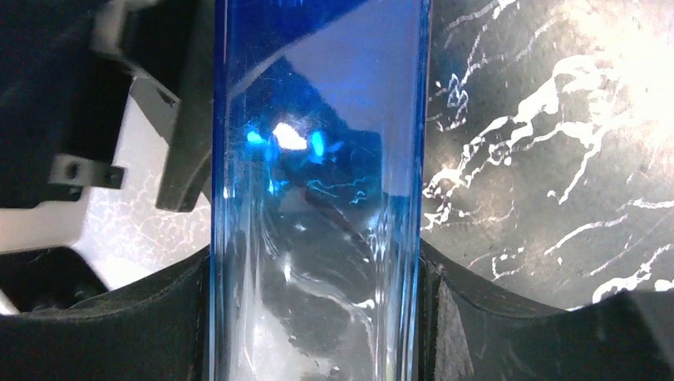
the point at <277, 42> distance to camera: 10 cm.
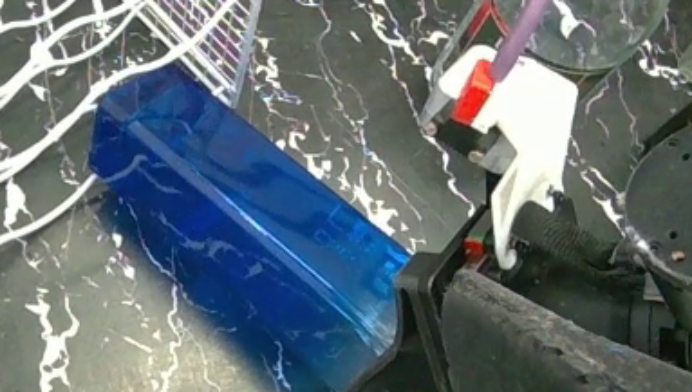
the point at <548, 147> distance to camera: 31 cm.
